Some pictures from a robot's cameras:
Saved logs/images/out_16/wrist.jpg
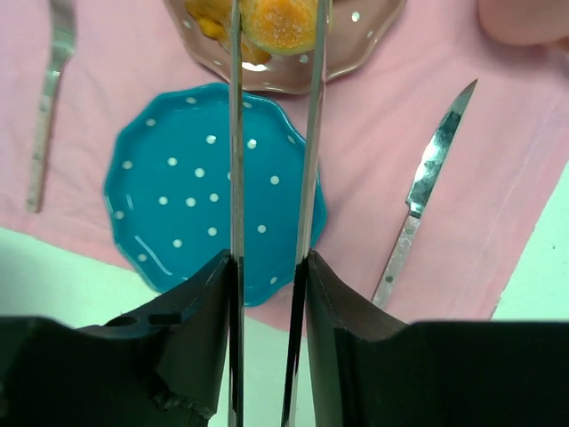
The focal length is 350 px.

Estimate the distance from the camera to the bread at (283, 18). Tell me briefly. Roughly 16.6cm from the viewpoint.
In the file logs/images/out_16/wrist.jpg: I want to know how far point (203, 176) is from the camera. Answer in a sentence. It's 30.9cm away.
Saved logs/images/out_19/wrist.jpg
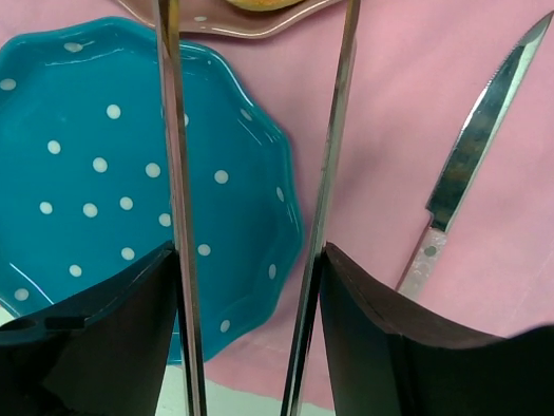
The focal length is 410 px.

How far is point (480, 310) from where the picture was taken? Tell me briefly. Close to 24.6cm.
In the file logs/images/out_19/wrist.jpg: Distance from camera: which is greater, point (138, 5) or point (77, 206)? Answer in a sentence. I'd go with point (77, 206).
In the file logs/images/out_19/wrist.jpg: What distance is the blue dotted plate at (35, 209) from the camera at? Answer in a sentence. That's 23.3cm.
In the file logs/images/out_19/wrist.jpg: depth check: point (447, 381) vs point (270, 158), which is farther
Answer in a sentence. Point (270, 158) sits farther back.
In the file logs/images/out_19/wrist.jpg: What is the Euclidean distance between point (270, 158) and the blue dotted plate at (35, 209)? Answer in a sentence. That's roughly 14.0cm.
